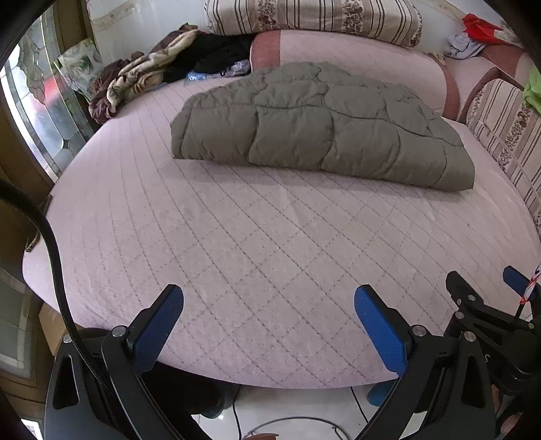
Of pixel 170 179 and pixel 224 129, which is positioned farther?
pixel 170 179

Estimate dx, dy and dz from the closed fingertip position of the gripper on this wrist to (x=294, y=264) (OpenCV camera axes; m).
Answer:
(0.027, 0.006, 0.088)

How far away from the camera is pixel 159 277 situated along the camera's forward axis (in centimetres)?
20.9

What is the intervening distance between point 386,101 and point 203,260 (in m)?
0.363

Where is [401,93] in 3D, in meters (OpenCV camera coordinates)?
(0.291, -0.292, 0.320)

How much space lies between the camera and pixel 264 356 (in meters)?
0.171

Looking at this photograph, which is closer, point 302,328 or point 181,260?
point 302,328

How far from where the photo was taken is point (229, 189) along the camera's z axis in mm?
283

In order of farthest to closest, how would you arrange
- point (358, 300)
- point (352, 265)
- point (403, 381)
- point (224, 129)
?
point (224, 129), point (352, 265), point (358, 300), point (403, 381)

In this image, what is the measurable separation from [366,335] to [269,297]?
10.9 cm

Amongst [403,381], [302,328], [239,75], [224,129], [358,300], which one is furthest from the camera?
[239,75]

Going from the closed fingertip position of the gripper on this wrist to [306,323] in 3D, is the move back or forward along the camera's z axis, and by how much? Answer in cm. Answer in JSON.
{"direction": "forward", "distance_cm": 5.4}

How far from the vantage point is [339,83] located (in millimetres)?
284

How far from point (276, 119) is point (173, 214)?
7.23 inches

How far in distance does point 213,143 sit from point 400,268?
0.285 meters

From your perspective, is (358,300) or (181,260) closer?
(358,300)

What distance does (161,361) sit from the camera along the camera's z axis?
0.169 m

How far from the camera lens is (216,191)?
281 mm

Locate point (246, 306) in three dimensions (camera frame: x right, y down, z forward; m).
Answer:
(-0.023, 0.080, 0.196)

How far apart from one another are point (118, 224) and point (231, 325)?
22.0 centimetres

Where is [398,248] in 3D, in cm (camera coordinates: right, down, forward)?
(16.0, 2.8, 22.0)

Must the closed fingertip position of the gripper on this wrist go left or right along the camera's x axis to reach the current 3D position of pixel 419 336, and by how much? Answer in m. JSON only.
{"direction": "right", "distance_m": 0.060}

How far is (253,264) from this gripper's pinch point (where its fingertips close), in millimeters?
91

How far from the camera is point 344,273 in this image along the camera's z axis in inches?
8.25

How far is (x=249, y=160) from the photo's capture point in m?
0.277

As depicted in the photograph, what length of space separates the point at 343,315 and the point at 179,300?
158 millimetres

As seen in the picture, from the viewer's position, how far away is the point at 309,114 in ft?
0.797
